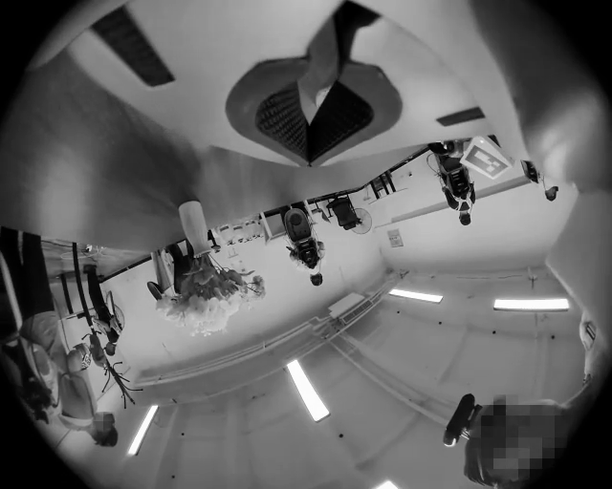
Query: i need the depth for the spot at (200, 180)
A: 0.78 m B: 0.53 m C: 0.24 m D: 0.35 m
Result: C: 0.24 m
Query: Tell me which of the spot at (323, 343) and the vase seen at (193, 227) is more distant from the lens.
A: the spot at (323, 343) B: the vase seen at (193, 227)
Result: A: the spot at (323, 343)
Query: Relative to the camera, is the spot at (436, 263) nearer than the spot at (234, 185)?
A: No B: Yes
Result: A: No
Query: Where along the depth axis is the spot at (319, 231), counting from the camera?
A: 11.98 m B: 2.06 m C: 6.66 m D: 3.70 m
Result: D: 3.70 m
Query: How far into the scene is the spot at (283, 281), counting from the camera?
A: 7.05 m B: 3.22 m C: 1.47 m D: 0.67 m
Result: B: 3.22 m
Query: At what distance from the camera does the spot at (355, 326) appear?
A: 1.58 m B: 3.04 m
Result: B: 3.04 m
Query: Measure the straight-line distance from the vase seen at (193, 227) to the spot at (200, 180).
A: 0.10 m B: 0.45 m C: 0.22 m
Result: A: 0.10 m
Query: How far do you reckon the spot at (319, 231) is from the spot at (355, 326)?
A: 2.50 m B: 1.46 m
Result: A: 2.50 m
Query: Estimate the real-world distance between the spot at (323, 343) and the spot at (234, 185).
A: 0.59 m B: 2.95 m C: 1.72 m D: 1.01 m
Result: B: 2.95 m
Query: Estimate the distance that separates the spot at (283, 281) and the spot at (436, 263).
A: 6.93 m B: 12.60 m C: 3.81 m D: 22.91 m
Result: C: 3.81 m
